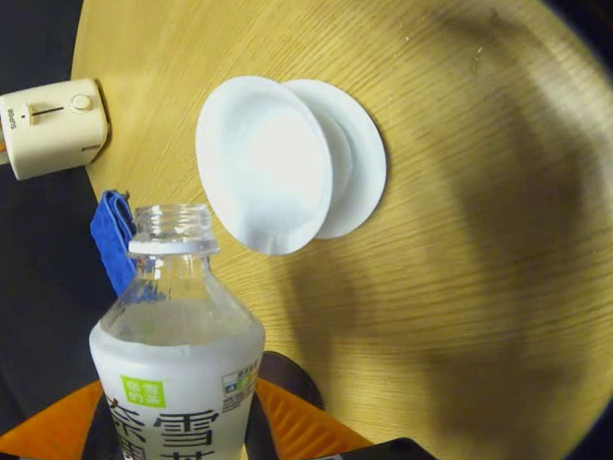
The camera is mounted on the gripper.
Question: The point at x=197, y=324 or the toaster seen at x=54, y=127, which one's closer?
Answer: point at x=197, y=324

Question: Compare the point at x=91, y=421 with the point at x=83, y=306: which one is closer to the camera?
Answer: point at x=91, y=421

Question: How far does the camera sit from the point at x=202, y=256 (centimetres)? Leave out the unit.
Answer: 10.0

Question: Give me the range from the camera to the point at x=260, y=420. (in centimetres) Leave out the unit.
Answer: 10.2

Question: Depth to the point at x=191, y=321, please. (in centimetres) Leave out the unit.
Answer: 9.1

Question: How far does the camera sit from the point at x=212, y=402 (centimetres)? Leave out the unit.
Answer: 8.6

